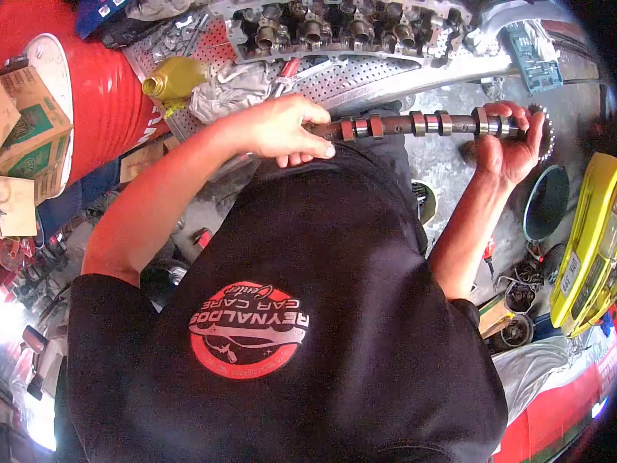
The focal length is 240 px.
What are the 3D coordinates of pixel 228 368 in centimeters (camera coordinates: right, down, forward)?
(-4.5, 8.1, 11.7)

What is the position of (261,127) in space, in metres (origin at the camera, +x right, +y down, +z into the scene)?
(-0.045, -0.105, 0.220)

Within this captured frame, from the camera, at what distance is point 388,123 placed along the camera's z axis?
0.797 ft

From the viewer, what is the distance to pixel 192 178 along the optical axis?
222mm

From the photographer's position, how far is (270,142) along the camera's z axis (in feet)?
0.753

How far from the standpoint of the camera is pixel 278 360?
0.124 m

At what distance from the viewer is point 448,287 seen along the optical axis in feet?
0.994

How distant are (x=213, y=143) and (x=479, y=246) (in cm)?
35.5

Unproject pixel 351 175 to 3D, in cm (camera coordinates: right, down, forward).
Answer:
(5.5, -7.0, 29.1)

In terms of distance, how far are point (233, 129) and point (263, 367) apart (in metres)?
0.208

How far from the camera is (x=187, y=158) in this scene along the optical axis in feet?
0.673

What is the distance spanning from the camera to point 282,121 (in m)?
0.223

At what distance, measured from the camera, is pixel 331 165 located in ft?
0.986

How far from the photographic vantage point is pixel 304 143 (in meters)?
0.238
